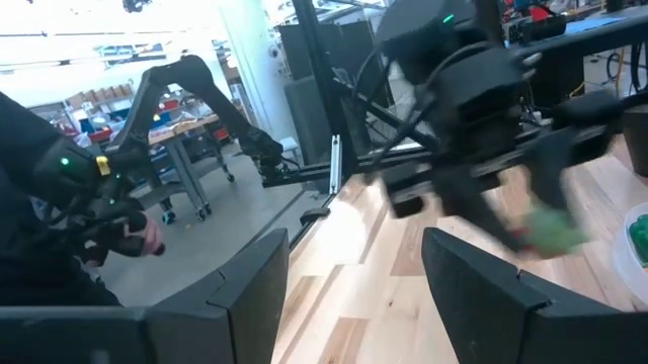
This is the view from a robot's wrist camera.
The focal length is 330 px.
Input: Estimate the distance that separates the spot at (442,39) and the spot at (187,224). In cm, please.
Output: Approximately 372.1cm.
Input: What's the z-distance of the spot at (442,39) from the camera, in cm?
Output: Approximately 25.9cm.
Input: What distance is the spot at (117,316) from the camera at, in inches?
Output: Approximately 1.4in.
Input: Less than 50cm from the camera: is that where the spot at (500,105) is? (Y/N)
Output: Y.
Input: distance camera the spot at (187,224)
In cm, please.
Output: Approximately 357.8cm.
